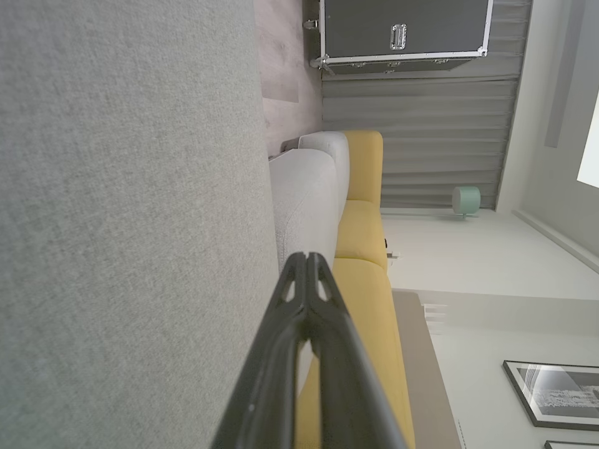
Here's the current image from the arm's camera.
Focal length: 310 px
Operator: Depth to point x=496, y=322, please.
1. 1.93m
2. 1.10m
Robot: 1
Operator: Depth to point x=170, y=208, please.
1. 0.18m
2. 0.11m
3. 0.29m
Robot: 1
Operator: Depth to point x=406, y=277, please.
1. 2.12m
2. 0.59m
3. 1.12m
Robot: 1
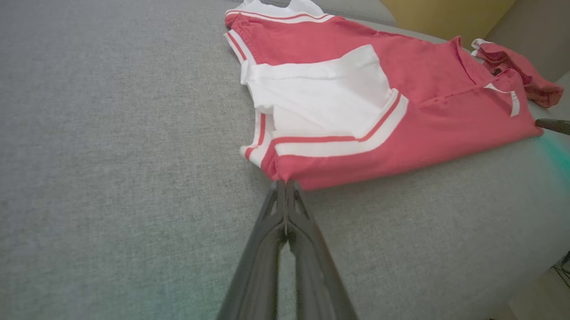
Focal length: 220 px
Operator: Depth to point x=476, y=242, please.
1. 0.11m
2. 0.17m
Robot: 2
Operator: Depth to point x=363, y=260, please.
1. 0.13m
2. 0.29m
Robot: 1
Operator: Depth to point x=315, y=233, please.
1. 0.07m
2. 0.15m
3. 0.10m
Robot: 1
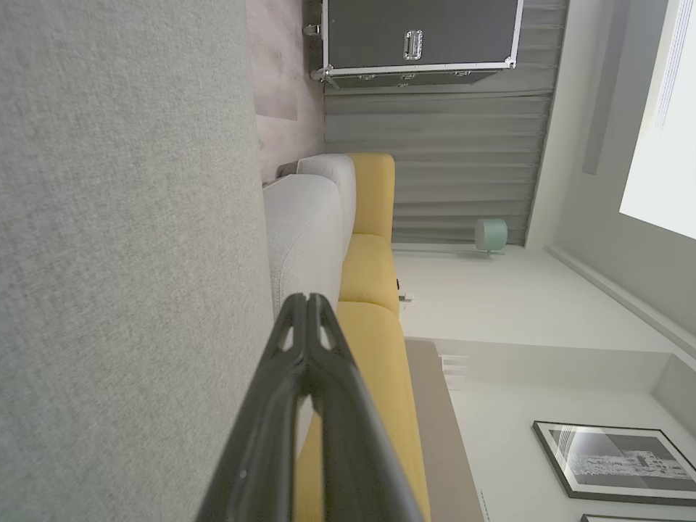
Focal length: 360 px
Operator: Depth to point x=529, y=453, please.
1. 1.66m
2. 3.05m
Robot: 1
Operator: Depth to point x=629, y=246, please.
1. 0.98m
2. 2.72m
3. 1.63m
Robot: 2
Operator: Depth to point x=39, y=241, please.
1. 0.07m
2. 0.11m
Robot: 2
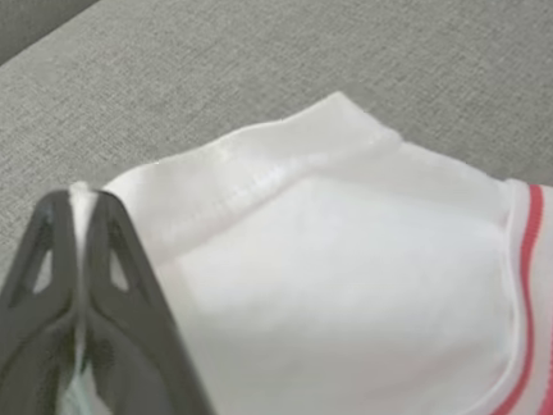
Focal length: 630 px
Operator: Depth to point x=91, y=78, please.
1. 0.23m
2. 0.41m
Robot: 1
Operator: Depth to point x=73, y=155, please.
1. 0.08m
2. 0.20m
3. 0.32m
4. 0.13m
Robot: 2
Operator: Depth to point x=260, y=82, please.
1. 0.23m
2. 0.13m
Robot: 1
